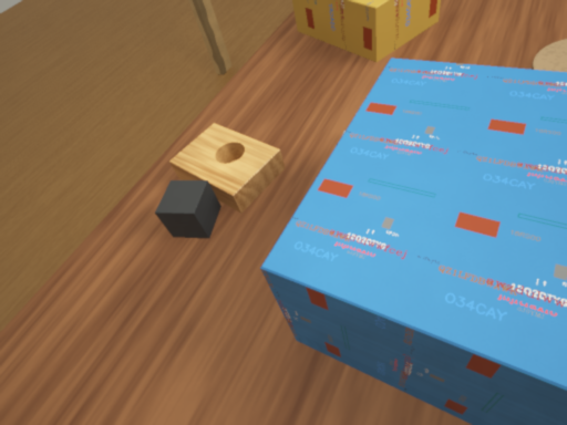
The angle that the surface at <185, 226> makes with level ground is 90°.
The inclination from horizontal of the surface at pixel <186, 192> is 0°.
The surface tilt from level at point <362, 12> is 90°.
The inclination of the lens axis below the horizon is 49°.
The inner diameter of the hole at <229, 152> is 2.7 cm.
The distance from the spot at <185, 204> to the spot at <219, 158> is 7.0 cm.
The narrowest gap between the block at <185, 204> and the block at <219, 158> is 0.4 cm.
